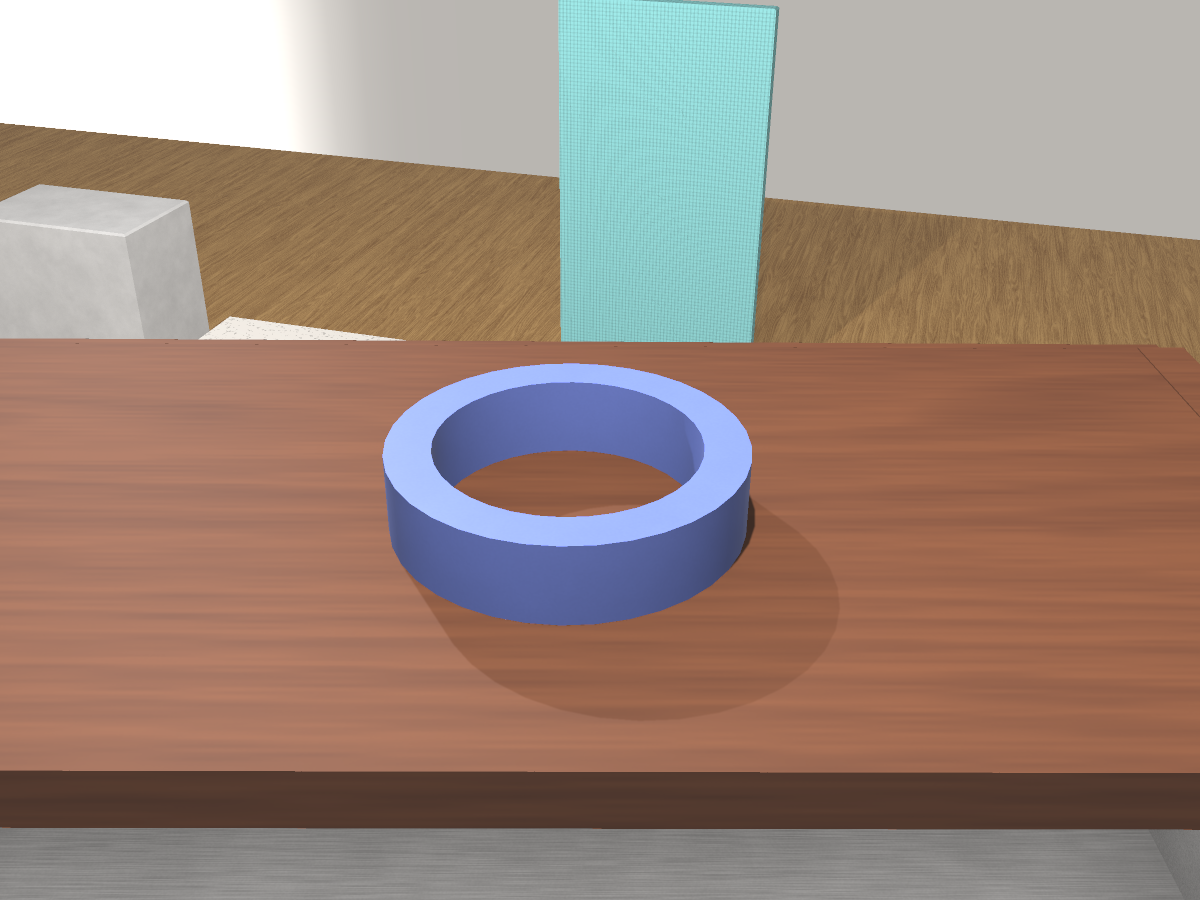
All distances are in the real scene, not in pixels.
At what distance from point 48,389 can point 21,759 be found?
18.8 centimetres

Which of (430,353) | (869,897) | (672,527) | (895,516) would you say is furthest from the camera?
(430,353)

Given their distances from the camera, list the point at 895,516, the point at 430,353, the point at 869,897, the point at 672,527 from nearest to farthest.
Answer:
the point at 672,527
the point at 895,516
the point at 869,897
the point at 430,353

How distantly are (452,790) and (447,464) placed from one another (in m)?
0.117

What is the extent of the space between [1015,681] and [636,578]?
9.4cm

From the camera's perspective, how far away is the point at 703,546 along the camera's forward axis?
318 millimetres

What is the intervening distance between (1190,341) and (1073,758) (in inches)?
136.43

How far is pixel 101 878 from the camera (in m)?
0.387

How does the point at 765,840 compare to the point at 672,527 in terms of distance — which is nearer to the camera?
the point at 672,527

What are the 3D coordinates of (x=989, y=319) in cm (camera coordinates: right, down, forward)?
(109.8, -36.8, 349.1)

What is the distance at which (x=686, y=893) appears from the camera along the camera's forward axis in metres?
0.384

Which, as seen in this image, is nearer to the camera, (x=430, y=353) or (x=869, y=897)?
(x=869, y=897)

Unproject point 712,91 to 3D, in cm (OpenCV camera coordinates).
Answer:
(24.2, -77.0, 266.0)

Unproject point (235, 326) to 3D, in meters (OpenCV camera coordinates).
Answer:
(-0.407, -0.138, 1.382)

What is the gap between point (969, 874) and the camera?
1.284 ft

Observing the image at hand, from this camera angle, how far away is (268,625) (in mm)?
311

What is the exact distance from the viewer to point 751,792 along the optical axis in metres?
0.271

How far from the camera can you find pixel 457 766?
10.59 inches

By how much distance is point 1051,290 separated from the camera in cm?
368.2

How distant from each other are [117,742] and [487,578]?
0.303 feet

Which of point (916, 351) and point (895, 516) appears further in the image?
point (916, 351)

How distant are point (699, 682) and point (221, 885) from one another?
7.33 inches

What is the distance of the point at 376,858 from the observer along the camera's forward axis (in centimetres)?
39.5
